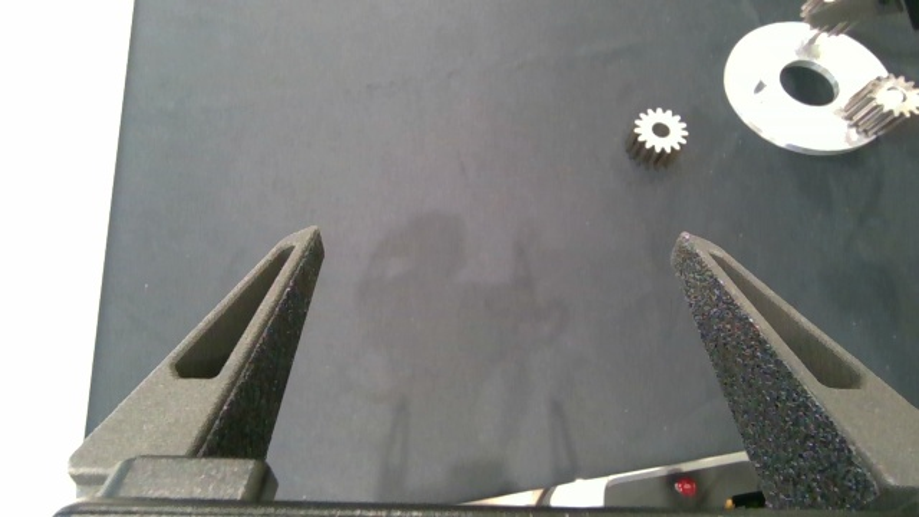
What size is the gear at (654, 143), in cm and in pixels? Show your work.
Physical span ≈ 4.5 cm
Edge pixels: (647, 164), (668, 111)
Apparent span = √((668 - 647)² + (164 - 111)²) = 57 px
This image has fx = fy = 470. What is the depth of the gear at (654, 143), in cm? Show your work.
Depth = focal length · physical span / apparent span = 470 · 4.5 / 57 = 37.1 cm
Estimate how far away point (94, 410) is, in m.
0.322
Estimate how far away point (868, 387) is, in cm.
7.7
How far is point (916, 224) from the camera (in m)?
0.367
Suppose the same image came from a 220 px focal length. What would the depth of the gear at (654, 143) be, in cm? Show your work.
Depth = focal length · physical span / apparent span = 220 · 4.5 / 57 = 17.4 cm
